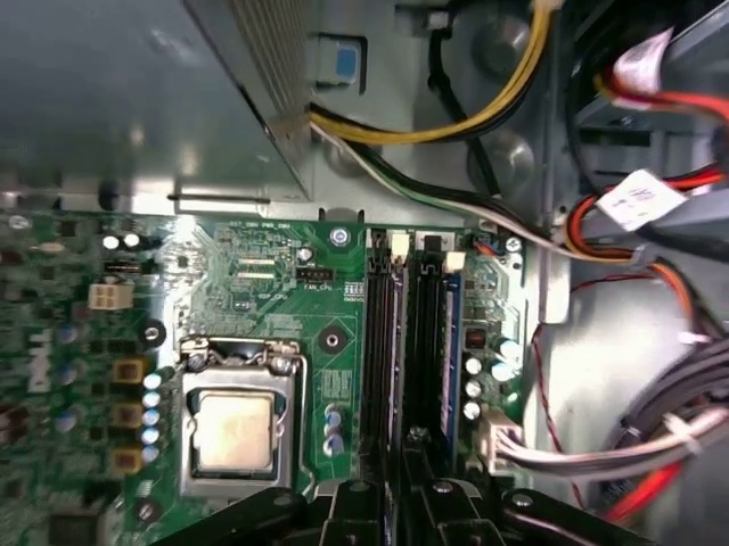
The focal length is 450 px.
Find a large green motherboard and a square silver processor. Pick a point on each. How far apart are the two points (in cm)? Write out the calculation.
Large green motherboard: at (186, 355), depth: about 18.5 cm
Square silver processor: at (234, 437), depth: about 18.3 cm
Offset in the image plane: about 3.9 cm
Depth offset = 18.5 - 18.3 = 0.2 cm
Total distance = sqrt(offset in the image plane^2 + depth offset^2) = sqrt(3.9^2 + 0.2^2) = 3.9 cm
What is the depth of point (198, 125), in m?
0.095
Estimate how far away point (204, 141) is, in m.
0.107
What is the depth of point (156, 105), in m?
0.083
